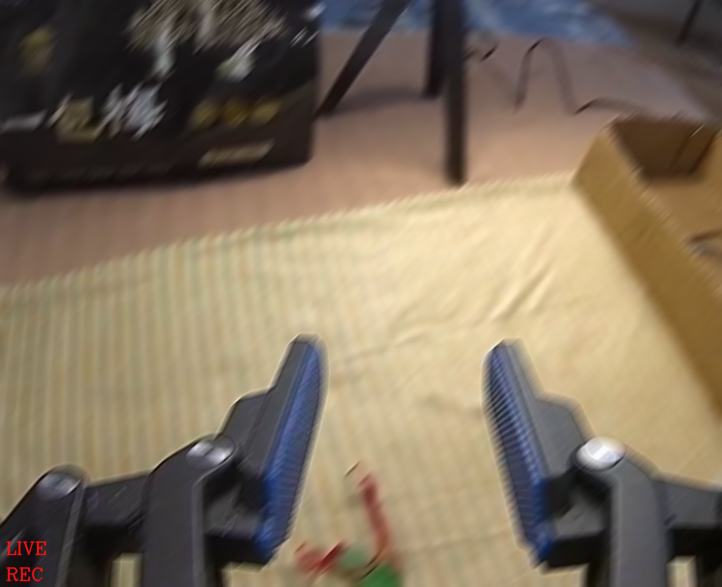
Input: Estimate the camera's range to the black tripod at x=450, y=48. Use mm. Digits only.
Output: 328
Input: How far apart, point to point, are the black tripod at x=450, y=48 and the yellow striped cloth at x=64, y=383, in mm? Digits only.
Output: 323
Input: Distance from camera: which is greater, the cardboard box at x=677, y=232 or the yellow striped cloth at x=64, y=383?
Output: cardboard box
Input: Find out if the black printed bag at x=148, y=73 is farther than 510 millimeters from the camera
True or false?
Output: False.
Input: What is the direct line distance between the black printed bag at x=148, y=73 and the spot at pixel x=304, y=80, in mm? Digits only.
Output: 103
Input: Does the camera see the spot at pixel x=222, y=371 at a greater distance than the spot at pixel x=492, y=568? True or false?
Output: True.
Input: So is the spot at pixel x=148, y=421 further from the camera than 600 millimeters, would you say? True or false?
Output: False.
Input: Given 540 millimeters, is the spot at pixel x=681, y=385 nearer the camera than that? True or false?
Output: True.
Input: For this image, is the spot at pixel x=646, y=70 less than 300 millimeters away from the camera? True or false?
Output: False.
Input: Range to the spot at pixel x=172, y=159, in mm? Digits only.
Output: 322
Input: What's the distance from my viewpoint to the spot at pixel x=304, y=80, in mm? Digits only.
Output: 318
